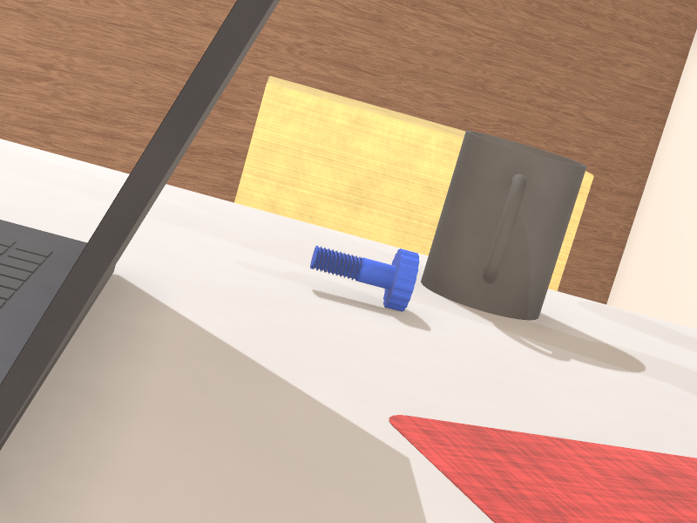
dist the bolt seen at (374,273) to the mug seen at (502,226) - 10.1 cm
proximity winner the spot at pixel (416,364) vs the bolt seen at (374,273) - the spot at pixel (416,364)
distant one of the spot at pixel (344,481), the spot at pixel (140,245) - the spot at pixel (140,245)
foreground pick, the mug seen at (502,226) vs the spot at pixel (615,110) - the mug seen at (502,226)
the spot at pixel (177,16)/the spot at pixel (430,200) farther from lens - the spot at pixel (177,16)
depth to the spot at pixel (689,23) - 498.1 cm
